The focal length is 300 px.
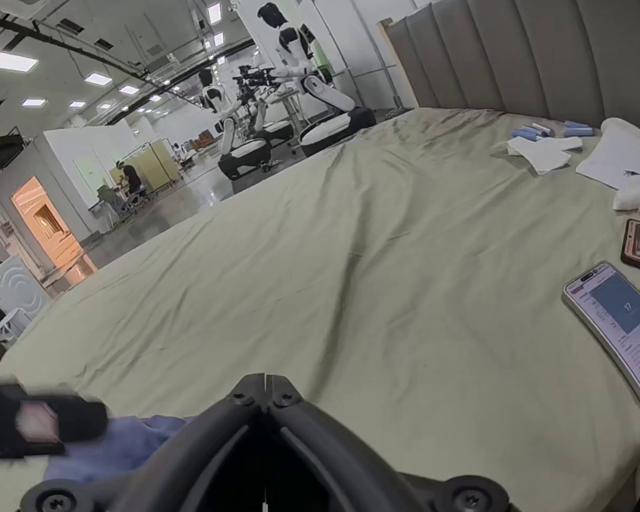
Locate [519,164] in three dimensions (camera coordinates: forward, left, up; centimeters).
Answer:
(44.5, -35.4, 15.2)

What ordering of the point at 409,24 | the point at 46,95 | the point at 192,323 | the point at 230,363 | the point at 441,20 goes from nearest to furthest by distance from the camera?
the point at 230,363
the point at 192,323
the point at 441,20
the point at 409,24
the point at 46,95

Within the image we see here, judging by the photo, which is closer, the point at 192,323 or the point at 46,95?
the point at 192,323

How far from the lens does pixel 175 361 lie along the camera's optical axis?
0.366 m

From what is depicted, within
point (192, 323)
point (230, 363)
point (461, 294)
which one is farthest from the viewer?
point (192, 323)

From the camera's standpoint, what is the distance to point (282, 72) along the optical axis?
7.011ft

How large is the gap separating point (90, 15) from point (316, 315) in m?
8.450

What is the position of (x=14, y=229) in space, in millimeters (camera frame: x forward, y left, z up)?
(4858, 7636, 664)

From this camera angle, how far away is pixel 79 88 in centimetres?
565.0

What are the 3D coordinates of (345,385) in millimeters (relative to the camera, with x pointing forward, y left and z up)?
(260, -26, -117)

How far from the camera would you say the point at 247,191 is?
1.025m

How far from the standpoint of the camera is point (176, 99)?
22.204ft

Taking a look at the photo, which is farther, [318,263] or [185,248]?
[185,248]

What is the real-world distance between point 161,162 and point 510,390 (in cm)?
836.9

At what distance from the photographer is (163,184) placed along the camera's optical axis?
278.71 inches

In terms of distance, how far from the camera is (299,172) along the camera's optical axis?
955 mm

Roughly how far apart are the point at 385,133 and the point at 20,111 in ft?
31.413

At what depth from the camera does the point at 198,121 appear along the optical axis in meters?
7.082

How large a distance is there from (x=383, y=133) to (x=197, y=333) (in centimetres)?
85.6

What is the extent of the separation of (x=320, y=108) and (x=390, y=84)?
231.1 cm

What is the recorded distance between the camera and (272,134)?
468.0 centimetres

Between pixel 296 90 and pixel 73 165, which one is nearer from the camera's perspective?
pixel 296 90

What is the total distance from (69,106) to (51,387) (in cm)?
949.4
